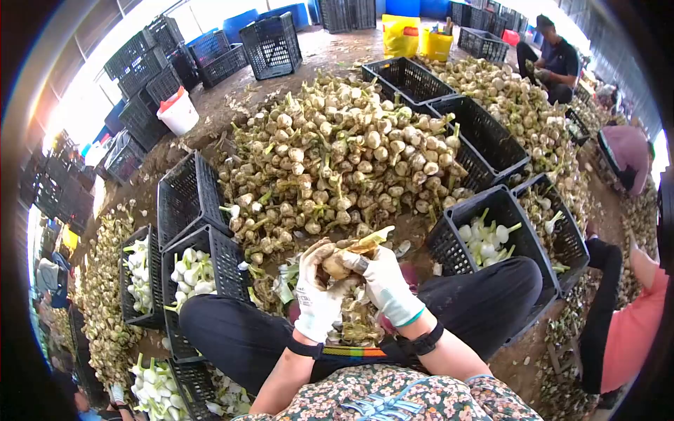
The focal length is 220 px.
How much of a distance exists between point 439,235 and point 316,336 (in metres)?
0.500

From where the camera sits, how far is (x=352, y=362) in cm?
47.3

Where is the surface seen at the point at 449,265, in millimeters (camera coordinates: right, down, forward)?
(343, 151, 651)

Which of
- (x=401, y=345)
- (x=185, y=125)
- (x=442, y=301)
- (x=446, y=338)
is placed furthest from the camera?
(x=185, y=125)

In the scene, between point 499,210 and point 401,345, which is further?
point 499,210

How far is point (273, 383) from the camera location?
266mm

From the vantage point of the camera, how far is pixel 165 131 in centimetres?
108.7

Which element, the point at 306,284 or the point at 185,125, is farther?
the point at 185,125

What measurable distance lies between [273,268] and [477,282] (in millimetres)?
699

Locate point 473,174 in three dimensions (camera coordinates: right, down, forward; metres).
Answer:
(0.511, -0.181, 0.745)

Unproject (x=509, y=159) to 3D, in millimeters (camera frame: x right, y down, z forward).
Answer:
(760, -284, 763)

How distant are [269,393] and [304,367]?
0.082 metres

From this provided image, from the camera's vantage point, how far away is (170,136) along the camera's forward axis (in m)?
1.085

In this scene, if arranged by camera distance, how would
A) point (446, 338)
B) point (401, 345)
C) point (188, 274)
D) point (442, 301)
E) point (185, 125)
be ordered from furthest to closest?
point (185, 125) → point (188, 274) → point (442, 301) → point (401, 345) → point (446, 338)

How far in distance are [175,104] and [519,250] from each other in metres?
1.842

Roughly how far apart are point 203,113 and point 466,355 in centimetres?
172.1

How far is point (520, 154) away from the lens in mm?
704

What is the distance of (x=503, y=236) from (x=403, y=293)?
56.1 centimetres

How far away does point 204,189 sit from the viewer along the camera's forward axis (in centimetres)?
76.4

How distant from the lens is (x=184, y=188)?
940 mm

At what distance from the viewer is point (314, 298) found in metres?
0.309

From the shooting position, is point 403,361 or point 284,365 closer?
point 284,365

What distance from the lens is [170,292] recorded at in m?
0.586
